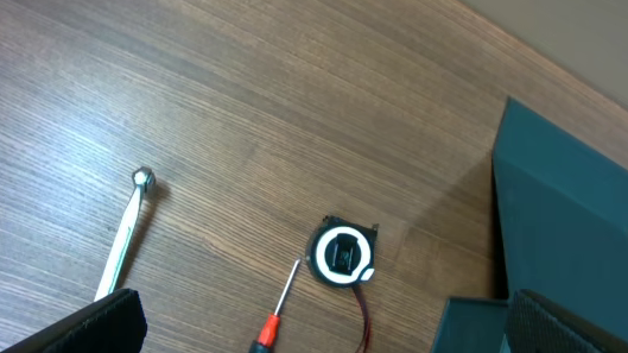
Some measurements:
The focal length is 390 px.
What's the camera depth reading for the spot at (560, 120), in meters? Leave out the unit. 0.452
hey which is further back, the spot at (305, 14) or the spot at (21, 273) spot at (305, 14)
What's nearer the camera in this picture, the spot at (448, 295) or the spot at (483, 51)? spot at (448, 295)
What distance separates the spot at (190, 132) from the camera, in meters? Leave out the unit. 0.340
